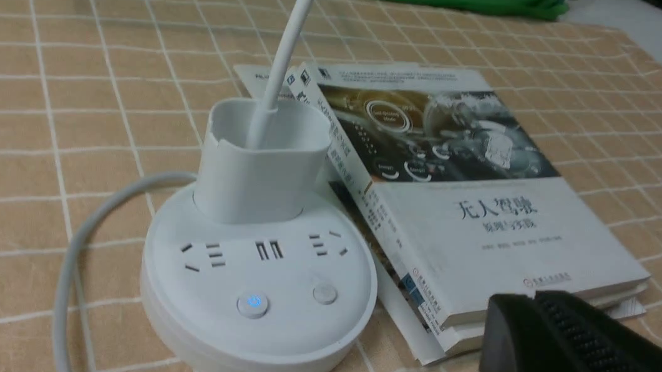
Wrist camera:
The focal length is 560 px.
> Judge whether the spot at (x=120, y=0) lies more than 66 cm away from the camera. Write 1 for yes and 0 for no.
0
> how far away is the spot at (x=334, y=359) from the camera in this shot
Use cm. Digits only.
29.4
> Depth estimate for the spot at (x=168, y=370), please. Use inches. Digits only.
11.1
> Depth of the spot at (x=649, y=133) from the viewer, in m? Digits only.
0.654
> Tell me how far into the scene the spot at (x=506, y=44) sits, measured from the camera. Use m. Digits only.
0.710
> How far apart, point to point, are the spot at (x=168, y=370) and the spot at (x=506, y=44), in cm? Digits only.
58.8
